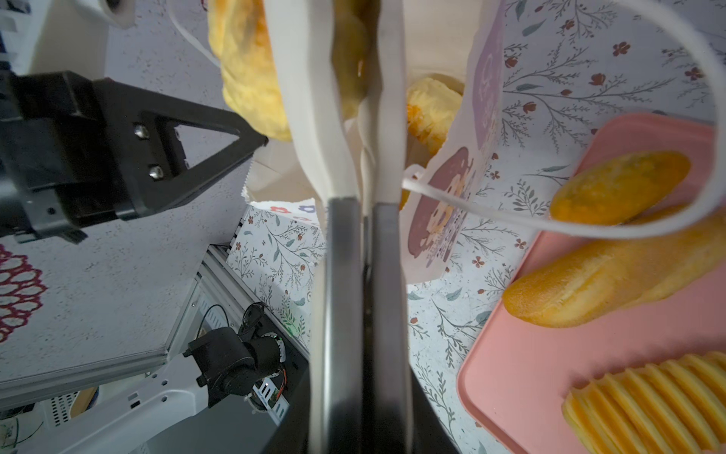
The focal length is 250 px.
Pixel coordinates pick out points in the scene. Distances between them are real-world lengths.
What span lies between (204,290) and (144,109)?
1.895 feet

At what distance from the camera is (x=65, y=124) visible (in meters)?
0.125

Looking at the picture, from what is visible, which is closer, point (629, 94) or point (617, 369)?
point (617, 369)

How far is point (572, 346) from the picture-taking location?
0.283 m

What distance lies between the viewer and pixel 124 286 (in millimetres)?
529

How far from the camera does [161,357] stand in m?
0.634

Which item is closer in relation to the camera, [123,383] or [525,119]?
[525,119]

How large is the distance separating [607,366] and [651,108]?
0.274 meters

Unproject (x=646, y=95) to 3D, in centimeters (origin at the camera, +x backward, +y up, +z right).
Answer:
(-29.3, 13.6, 33.0)

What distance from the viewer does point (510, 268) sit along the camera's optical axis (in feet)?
1.072

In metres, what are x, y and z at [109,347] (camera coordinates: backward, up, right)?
(-0.553, -0.258, -0.548)

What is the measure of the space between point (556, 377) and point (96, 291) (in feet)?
2.507

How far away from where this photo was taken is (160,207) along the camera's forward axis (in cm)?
14.7

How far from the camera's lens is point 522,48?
0.367 meters

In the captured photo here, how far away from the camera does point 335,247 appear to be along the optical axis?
0.063 m

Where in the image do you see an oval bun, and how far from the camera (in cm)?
(620, 188), 24.8 cm

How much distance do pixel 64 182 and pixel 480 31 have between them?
0.209m

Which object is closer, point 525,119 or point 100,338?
point 525,119
